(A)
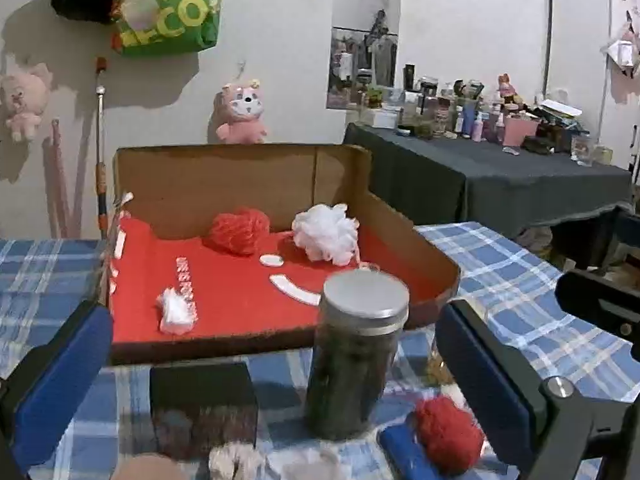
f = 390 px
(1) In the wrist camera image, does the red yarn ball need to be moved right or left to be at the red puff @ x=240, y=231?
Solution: Left.
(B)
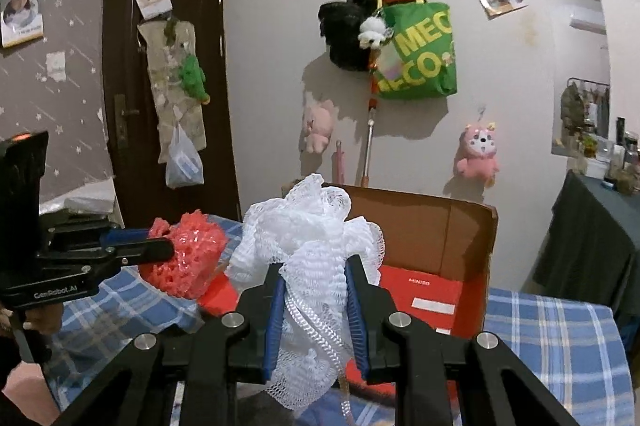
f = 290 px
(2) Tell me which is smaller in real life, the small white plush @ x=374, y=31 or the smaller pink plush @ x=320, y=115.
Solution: The small white plush.
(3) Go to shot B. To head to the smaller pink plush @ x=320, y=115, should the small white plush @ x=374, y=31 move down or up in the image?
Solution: Down.
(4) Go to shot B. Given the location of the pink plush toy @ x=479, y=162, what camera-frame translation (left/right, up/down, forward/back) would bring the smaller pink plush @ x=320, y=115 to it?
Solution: Right by 63.1 centimetres, down by 24.3 centimetres and back by 32.6 centimetres.
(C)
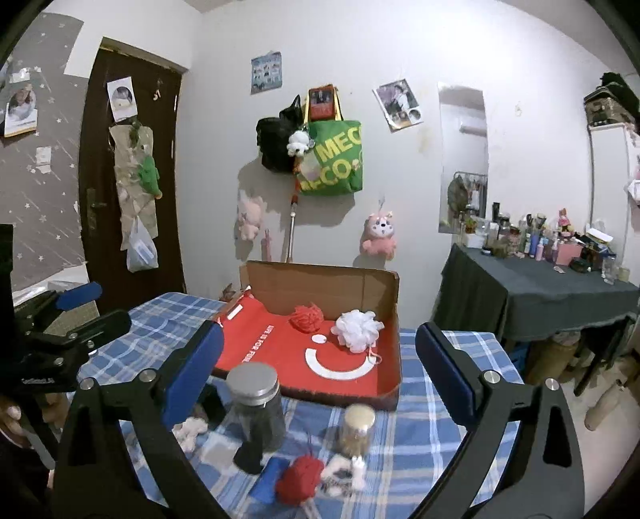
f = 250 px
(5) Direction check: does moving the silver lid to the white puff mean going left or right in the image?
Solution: Right.
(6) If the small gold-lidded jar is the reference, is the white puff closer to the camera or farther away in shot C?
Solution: Farther.
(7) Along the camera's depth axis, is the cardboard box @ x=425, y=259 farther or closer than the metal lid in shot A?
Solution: Farther.
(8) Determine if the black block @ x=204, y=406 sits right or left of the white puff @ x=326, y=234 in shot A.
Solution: Left.
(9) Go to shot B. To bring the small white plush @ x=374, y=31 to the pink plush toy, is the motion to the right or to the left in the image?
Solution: Right.
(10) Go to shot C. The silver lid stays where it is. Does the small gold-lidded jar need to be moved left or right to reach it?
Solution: Left.
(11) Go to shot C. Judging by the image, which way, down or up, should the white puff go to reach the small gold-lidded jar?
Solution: Down.
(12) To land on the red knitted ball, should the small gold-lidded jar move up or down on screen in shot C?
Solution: Up.
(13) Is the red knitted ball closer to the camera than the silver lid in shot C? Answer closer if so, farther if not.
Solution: Farther.
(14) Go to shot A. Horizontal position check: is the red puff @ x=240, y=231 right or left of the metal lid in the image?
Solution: Left.
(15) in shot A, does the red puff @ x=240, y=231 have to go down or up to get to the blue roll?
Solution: Down.
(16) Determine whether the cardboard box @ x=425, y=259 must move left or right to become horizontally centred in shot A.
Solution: Left.
